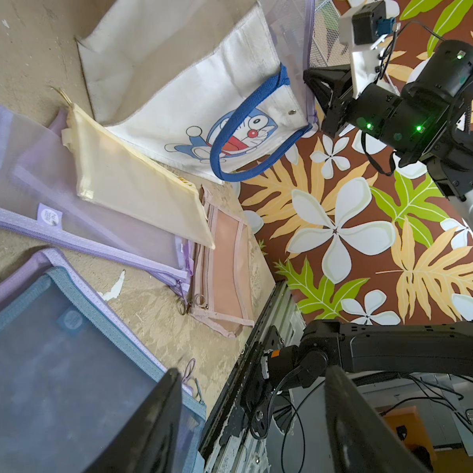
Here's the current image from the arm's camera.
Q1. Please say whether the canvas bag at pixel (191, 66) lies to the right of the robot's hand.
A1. Nope

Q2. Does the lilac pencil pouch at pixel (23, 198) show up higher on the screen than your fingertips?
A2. Yep

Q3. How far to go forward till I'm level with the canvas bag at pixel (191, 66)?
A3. 289 mm

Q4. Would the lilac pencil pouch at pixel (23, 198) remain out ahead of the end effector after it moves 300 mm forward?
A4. Nope

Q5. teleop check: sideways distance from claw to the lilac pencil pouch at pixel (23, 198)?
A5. Left: 197 mm

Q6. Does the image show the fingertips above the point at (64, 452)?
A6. Yep

